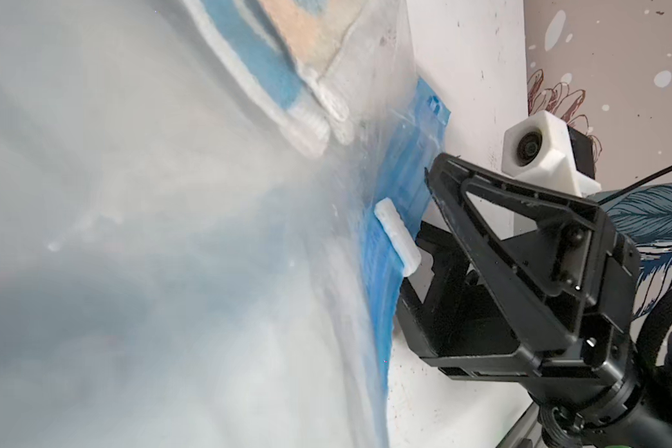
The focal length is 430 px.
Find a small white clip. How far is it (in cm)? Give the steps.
Position in the image: (398, 237)
Edges: (382, 199), (414, 271)
Apparent size = sqrt((414 - 382)**2 + (271 - 199)**2) = 79 px
Physical size ~ 3.7 cm
Depth = focal length * physical size / apparent size = 430 * 3.7 / 79 = 20.1 cm
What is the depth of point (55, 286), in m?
0.10
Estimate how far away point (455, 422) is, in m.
0.34
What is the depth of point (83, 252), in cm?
10.4
